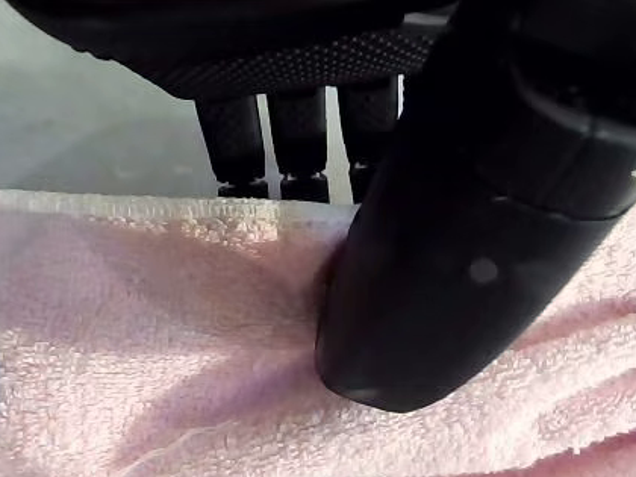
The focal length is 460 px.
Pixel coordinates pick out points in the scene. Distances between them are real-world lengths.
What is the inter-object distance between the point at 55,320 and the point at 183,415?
0.122 ft

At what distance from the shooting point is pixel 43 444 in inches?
4.14

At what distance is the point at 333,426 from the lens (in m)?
0.10

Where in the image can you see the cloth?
(132,395)

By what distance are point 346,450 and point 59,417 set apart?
65 millimetres

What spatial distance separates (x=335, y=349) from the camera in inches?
3.35

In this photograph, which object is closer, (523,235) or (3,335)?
(523,235)

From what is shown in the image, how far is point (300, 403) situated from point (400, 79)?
0.07 meters

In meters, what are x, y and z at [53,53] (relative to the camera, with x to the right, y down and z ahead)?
(-0.105, -0.073, 0.188)

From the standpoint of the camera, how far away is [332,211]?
10.0 centimetres

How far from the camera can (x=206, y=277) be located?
9.9 centimetres

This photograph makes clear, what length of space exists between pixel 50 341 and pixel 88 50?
0.07 meters

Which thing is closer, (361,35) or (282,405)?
(361,35)

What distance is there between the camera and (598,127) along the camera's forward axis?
4.8 cm

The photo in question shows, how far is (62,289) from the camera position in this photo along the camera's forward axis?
0.352ft

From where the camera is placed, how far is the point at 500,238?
0.197 ft

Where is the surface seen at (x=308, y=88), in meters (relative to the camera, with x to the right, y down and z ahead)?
(-0.002, -0.030, 0.091)
